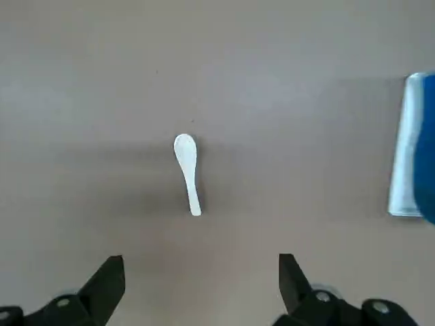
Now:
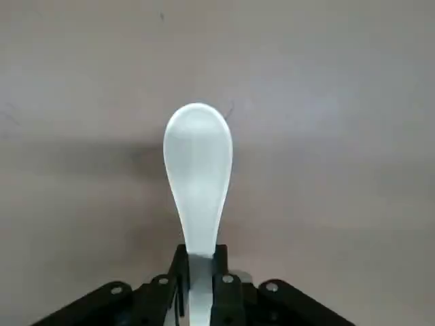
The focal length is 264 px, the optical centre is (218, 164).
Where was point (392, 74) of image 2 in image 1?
[279, 86]
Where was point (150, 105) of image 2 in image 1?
[151, 112]
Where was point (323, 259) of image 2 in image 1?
[252, 190]
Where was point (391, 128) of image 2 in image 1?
[282, 115]
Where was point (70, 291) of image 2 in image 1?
[115, 219]
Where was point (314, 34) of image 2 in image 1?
[235, 68]
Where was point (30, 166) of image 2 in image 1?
[88, 150]
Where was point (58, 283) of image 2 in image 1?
[108, 214]
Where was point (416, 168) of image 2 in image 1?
[298, 136]
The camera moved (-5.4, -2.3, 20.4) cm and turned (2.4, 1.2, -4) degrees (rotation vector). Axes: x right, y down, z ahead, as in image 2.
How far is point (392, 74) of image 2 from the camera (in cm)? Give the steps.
In image 1: (279, 86)
Lens distortion: small
Corrected for the turn = (279, 86) rotated by (-2.4, -1.2, 4) degrees = (277, 102)
Disparity in x = 277 - 392 = -115 px
Pixels from centre = 277 - 218 = 59 px
Depth = (focal length · move right - pixels from centre · move ahead) / disparity = (264 · (-5.4) - 59 · 20.4) / (-115) = (-1425.6 - 1203.6) / (-115) = -2629.2 / (-115) = 22.9 cm
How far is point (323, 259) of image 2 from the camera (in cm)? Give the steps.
In image 1: (252, 190)
Lens distortion: small
Corrected for the turn = (252, 190) rotated by (-2.4, -1.2, 4) degrees = (244, 203)
Disparity in x = 244 - 323 = -79 px
Pixels from centre = 244 - 218 = 26 px
Depth = (focal length · move right - pixels from centre · move ahead) / disparity = (264 · (-5.4) - 26 · 20.4) / (-79) = (-1425.6 - 530.4) / (-79) = -1956 / (-79) = 24.8 cm
